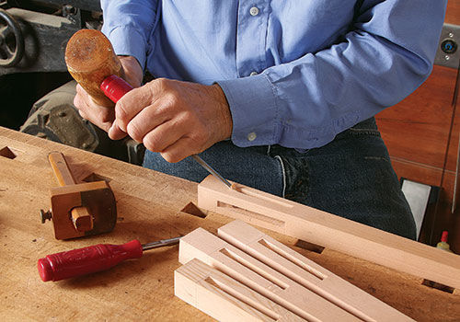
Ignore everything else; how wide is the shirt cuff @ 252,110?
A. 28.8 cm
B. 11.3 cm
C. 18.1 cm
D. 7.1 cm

D

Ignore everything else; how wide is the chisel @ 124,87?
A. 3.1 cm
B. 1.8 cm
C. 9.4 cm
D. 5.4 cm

A

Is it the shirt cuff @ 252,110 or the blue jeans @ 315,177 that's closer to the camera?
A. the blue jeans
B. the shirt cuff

B

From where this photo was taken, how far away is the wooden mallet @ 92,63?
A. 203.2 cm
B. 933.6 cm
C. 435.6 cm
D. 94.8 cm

D

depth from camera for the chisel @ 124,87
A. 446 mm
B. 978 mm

B

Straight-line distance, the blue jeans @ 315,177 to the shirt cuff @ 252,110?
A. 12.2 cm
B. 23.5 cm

B

